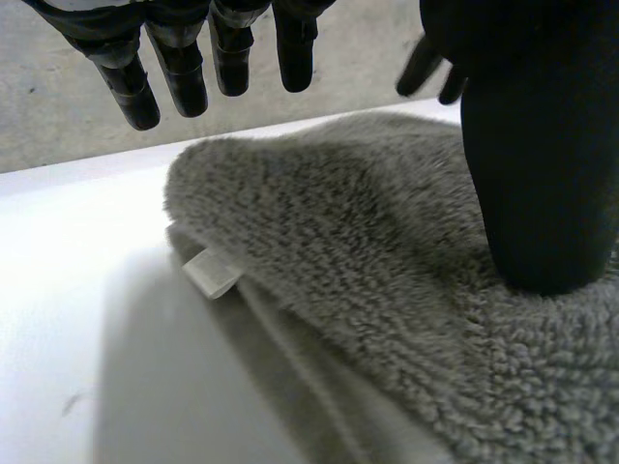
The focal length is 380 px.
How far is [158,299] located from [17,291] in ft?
0.37

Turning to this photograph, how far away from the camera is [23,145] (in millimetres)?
519

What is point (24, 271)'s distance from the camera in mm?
320

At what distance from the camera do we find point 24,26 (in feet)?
1.56

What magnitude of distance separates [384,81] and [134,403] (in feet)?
2.25

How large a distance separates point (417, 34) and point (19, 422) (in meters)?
0.80

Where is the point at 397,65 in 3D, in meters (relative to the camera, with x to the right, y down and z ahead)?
(0.167, -0.328, 0.727)

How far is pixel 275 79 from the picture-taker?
63.6 centimetres

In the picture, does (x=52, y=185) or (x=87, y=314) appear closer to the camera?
(x=87, y=314)

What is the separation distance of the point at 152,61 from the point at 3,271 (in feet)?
1.21

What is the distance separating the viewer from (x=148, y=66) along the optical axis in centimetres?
55.0

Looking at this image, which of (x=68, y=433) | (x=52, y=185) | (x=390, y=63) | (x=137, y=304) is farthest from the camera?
(x=390, y=63)

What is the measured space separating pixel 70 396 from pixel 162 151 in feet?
1.34

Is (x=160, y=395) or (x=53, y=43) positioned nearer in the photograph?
(x=160, y=395)

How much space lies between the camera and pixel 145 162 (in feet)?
1.72

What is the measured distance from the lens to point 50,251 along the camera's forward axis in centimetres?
34.3

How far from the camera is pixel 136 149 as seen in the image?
22.83 inches

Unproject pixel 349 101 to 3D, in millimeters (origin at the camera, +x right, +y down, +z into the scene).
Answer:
(74, -251, 712)

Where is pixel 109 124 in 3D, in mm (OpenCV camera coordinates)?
(-295, -164, 555)

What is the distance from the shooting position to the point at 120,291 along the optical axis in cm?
30.6

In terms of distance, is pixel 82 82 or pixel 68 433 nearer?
pixel 68 433

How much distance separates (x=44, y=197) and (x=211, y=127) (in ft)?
0.89

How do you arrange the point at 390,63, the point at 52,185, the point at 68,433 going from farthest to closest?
the point at 390,63, the point at 52,185, the point at 68,433
